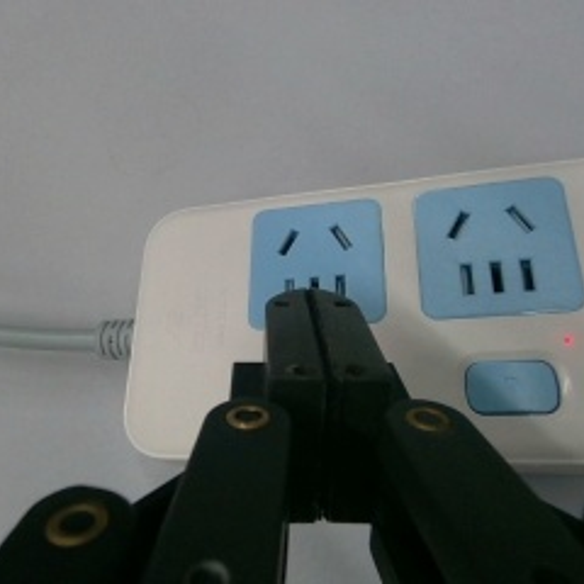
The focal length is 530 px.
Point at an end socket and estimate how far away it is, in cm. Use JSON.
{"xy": [317, 261], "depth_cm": 13.4}
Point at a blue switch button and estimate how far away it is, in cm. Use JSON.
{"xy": [512, 388], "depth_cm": 11.0}
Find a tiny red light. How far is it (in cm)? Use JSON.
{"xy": [570, 339], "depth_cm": 11.1}
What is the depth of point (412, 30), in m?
0.188
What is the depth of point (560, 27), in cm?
17.1
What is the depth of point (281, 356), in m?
0.080
